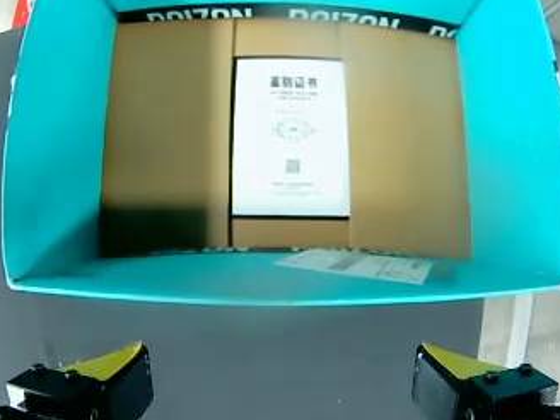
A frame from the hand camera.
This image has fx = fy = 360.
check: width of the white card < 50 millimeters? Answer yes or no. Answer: no
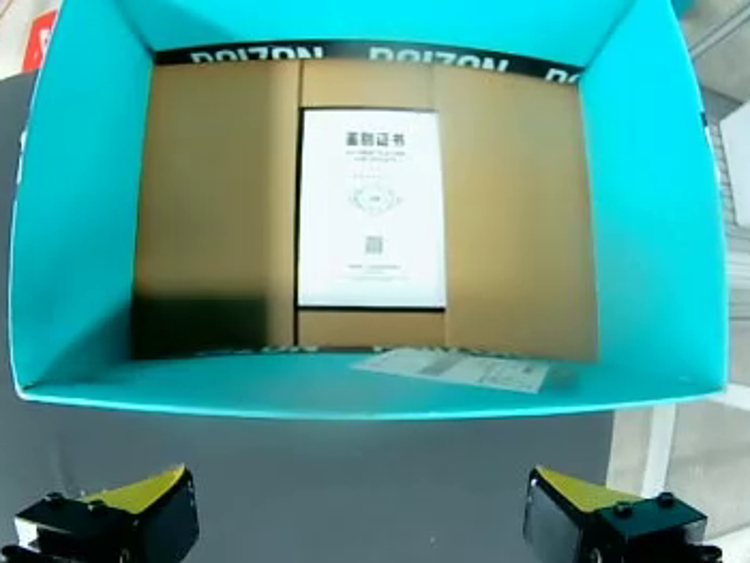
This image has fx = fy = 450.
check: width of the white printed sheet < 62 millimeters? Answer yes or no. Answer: no
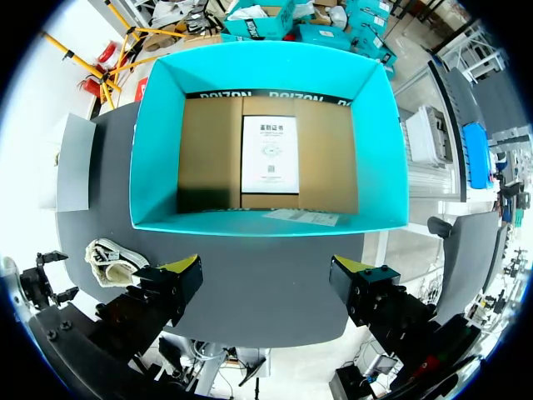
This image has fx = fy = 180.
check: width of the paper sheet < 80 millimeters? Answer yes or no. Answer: no
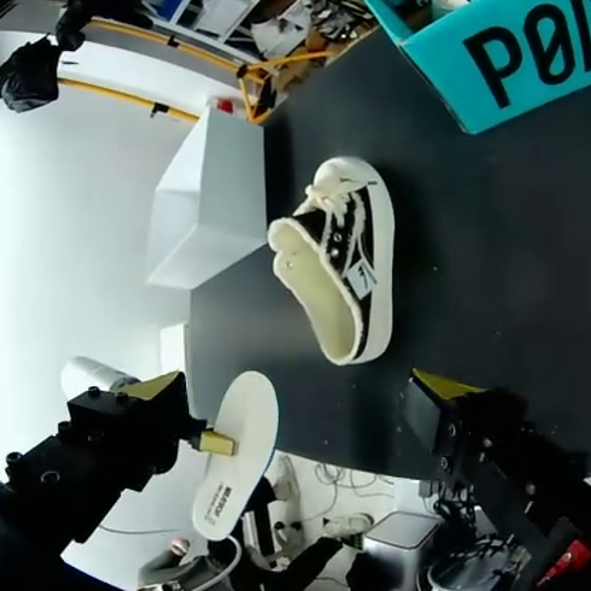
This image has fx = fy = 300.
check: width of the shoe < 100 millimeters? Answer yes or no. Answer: no
